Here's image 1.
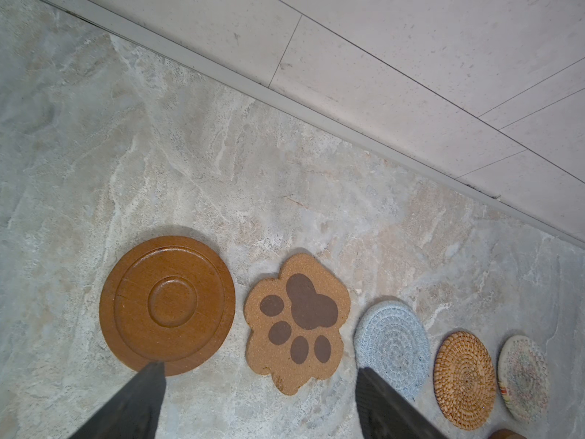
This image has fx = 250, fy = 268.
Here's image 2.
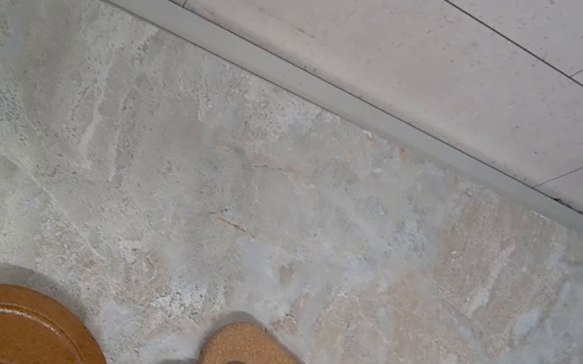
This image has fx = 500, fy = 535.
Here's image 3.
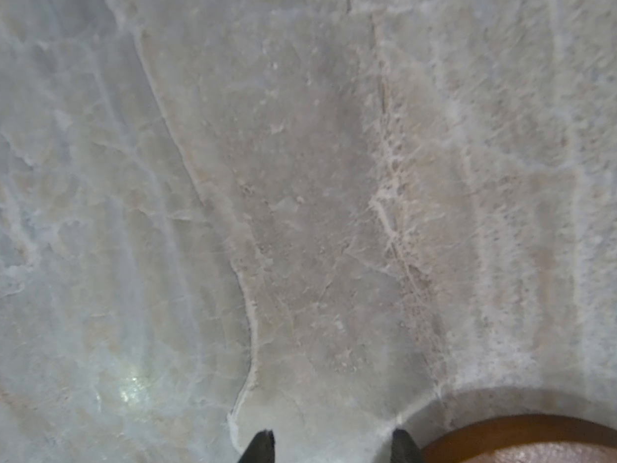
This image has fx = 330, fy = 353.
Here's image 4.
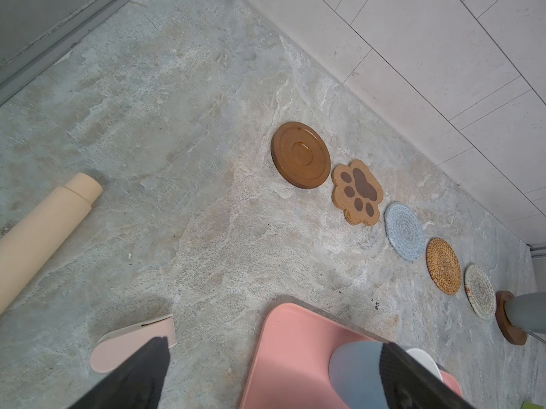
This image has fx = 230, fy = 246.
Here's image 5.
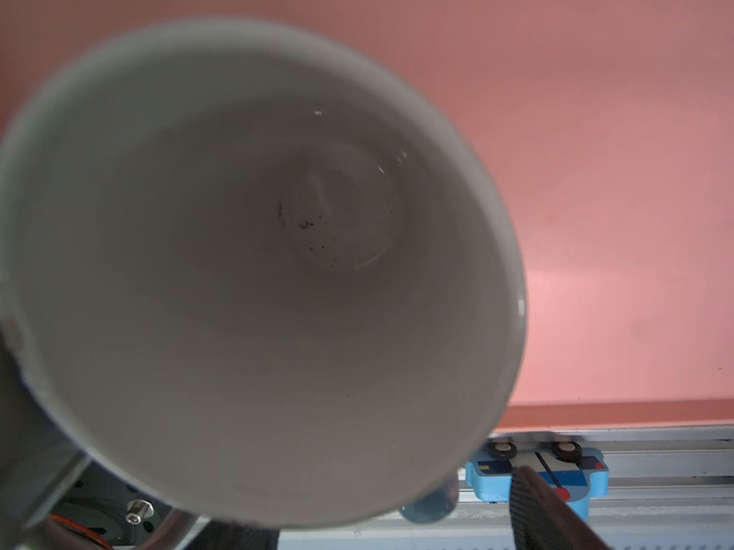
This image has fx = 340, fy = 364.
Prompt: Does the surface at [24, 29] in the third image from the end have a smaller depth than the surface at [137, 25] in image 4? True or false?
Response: True

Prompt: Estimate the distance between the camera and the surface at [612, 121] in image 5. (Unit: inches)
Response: 5.0 in

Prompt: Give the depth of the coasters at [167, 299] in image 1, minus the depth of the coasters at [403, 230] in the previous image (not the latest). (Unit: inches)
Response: -9.3 in

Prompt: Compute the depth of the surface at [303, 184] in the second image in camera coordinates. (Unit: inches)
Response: 12.9 in

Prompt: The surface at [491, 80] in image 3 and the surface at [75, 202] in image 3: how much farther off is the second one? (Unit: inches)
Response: 0.9 in

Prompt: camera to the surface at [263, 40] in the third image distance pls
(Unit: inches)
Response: 3.7 in

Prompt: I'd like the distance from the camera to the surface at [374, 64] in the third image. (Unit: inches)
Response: 3.5 in

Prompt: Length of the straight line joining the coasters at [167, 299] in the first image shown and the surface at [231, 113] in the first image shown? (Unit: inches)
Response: 7.4 in

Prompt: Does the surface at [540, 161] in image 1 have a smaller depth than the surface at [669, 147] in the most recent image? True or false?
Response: False

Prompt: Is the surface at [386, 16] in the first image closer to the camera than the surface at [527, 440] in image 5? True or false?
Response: False

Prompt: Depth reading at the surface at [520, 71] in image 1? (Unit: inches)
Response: 10.9 in

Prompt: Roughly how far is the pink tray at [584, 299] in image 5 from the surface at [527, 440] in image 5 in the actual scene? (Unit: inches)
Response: 3.5 in

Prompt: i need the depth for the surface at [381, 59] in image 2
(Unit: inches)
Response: 14.8 in

